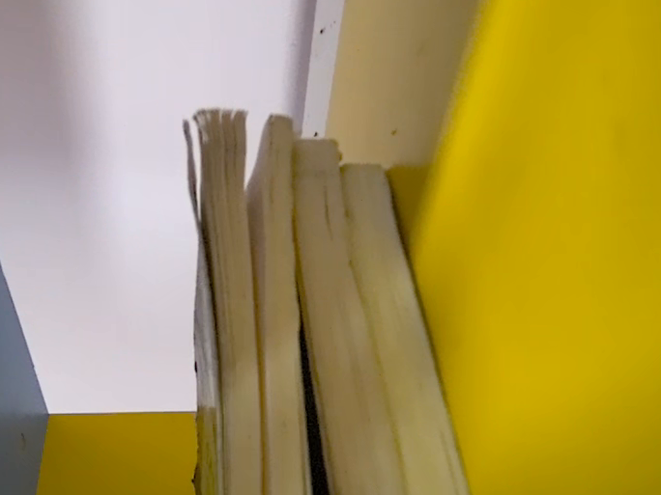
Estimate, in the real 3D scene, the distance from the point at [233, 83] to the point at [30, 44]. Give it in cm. Estimated: 11.1cm.
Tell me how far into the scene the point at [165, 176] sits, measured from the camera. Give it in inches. Maybe 16.4in.
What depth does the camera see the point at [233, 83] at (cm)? Around 38.4cm.
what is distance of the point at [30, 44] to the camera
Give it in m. Approximately 0.354m.
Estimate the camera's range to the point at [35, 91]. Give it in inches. It's 14.5in away.
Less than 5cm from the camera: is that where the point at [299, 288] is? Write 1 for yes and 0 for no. 0
